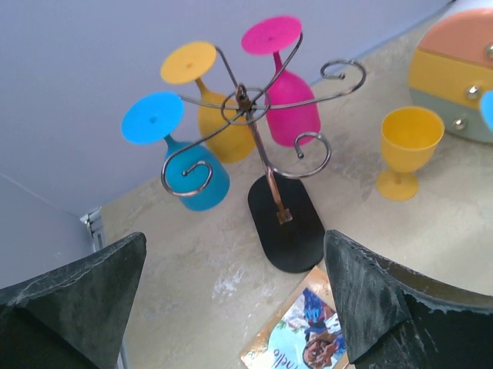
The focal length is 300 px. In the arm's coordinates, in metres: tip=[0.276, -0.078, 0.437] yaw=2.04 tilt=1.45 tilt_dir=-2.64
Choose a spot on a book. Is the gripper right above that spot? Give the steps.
Book: pixel (302, 337)
Spot straight below the gripper: (309, 346)
Offset right in the picture ≈ -0.009 m
Offset up in the picture ≈ 0.013 m
Picture right, in the arm's axes = (cos(yaw), sin(yaw)) = (cos(2.04), sin(2.04)) = (-0.452, 0.892)
Picture up, in the arm's axes = (-sin(yaw), cos(yaw)) = (-0.892, -0.452)
Move = offset right × picture right + offset up × picture up = -0.009 × (-0.452, 0.892) + 0.013 × (-0.892, -0.452) = (-0.008, -0.014) m
Target = tip + move = (0.276, -0.078) + (-0.008, -0.014) = (0.268, -0.092) m
Distance to move = √((-0.008)² + (-0.014)²) = 0.016 m
Lined up (within 0.02 m)? 0.016 < 0.02, so yes
